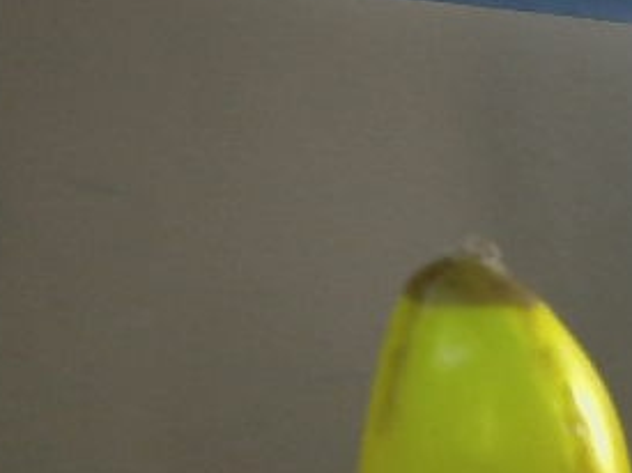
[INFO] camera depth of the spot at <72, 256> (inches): 11.2
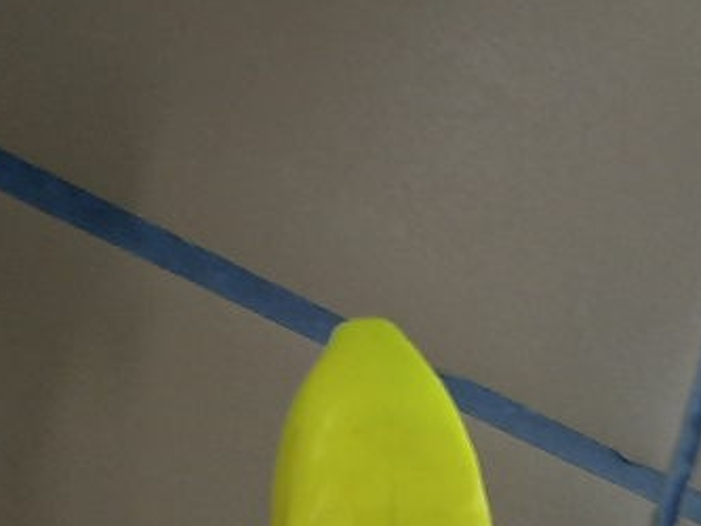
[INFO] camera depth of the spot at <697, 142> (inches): 13.5
